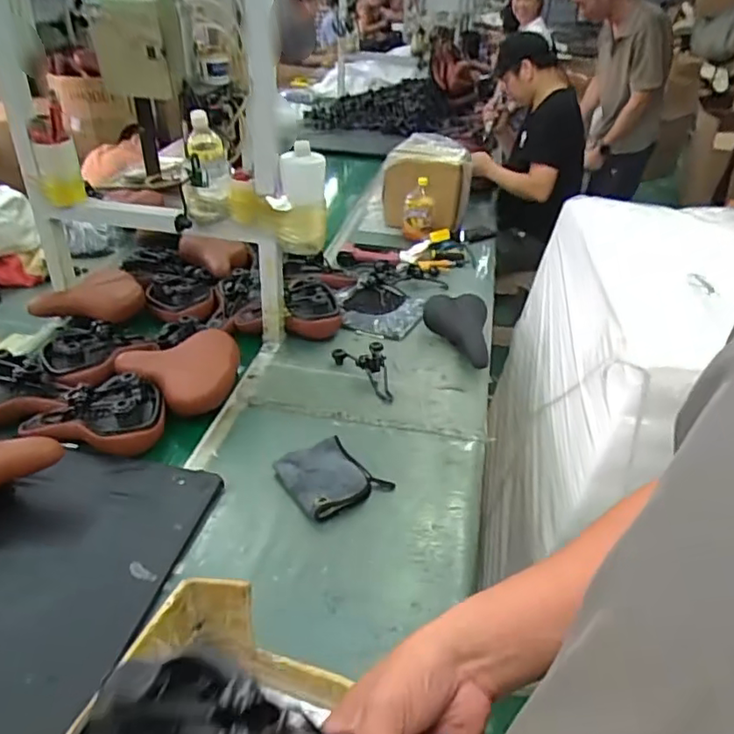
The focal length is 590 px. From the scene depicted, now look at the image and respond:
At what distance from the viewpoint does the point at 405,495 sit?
1.032 metres

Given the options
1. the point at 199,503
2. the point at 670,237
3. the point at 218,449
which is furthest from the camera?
the point at 670,237

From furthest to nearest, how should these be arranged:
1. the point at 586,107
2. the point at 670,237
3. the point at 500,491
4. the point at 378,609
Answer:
the point at 586,107 > the point at 500,491 > the point at 670,237 > the point at 378,609

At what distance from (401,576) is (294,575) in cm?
16.3

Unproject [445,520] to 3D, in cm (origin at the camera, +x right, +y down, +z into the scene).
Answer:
(13.2, 25.9, 100.0)

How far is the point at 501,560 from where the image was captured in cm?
147.4

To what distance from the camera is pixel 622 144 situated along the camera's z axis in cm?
259.5

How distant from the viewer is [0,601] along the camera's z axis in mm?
825

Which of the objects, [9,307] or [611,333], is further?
[9,307]

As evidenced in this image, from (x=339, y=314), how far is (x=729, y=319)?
926 mm

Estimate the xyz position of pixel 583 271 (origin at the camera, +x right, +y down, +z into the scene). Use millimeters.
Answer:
(530, -234, 1451)

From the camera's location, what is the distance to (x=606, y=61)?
2.388 meters

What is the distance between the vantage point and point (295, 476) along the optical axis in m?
1.039

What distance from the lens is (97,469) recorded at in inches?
40.97

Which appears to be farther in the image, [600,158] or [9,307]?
[600,158]

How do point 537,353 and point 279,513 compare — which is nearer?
point 279,513

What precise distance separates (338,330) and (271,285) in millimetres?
206

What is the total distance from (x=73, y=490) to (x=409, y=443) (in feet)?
1.959

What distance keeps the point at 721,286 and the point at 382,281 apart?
2.772ft

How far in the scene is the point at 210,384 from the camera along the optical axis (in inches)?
44.73

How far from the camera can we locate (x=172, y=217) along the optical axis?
4.281 feet

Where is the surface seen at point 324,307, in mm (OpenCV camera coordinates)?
(-105, -148, 1469)

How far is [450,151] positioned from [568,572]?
5.874ft
